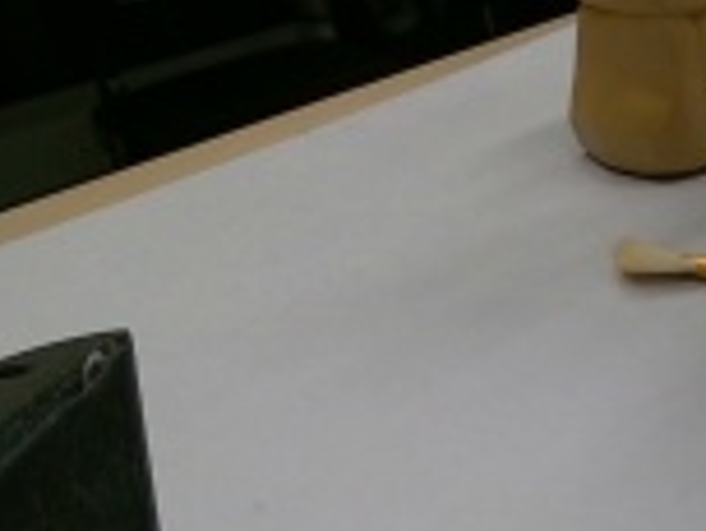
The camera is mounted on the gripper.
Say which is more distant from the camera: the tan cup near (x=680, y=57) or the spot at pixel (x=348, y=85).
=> the spot at pixel (x=348, y=85)
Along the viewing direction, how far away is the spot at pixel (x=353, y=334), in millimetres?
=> approx. 307 millimetres
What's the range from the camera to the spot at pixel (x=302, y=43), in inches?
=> approx. 60.3 inches
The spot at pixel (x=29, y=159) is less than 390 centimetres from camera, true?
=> yep
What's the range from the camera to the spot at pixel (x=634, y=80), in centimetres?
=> approx. 35.4 centimetres
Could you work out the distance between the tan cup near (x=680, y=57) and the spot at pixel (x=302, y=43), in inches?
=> approx. 48.3 inches
